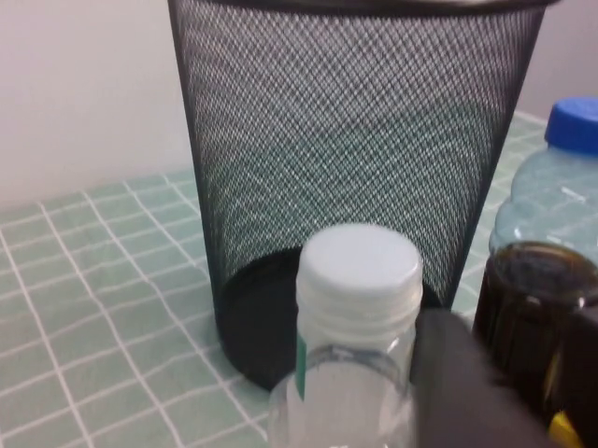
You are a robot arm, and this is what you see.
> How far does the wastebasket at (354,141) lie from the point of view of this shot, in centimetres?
31.0
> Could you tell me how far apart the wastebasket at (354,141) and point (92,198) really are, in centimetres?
42.9
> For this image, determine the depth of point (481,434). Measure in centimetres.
6.4
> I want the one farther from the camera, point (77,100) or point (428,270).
point (77,100)
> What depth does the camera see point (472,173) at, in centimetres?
32.8
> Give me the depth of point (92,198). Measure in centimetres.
64.8
